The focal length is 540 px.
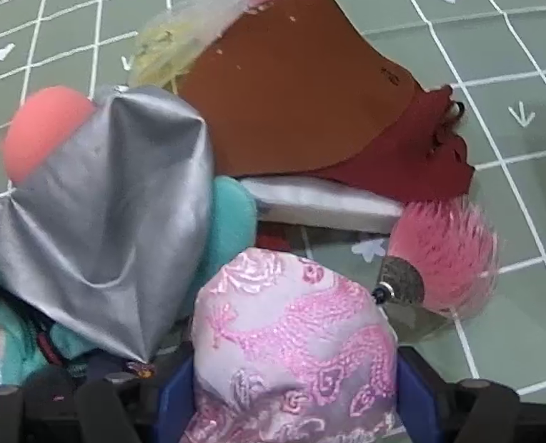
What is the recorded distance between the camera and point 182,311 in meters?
0.172

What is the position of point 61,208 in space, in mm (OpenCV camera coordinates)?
(-77, -5, 184)

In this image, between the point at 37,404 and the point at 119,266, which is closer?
the point at 37,404

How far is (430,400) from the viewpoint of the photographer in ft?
0.340

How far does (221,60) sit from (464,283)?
123mm

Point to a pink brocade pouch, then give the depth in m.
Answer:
(301,357), 0.122 m

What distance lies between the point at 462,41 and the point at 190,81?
0.490ft

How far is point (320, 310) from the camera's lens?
5.10 inches

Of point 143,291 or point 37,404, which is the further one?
point 143,291

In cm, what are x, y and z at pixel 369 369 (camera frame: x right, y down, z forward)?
(2.3, 3.6, 12.5)

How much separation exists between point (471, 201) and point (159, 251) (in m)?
0.125

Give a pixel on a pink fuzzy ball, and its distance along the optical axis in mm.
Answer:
[444,250], 181 mm

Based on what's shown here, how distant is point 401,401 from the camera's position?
0.124m

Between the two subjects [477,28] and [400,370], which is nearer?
[400,370]

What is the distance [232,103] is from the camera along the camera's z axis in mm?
191

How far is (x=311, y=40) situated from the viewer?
0.216 metres

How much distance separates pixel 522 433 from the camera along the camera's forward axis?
8.8 cm

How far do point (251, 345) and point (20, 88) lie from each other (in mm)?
244

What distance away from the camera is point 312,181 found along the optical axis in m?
0.185
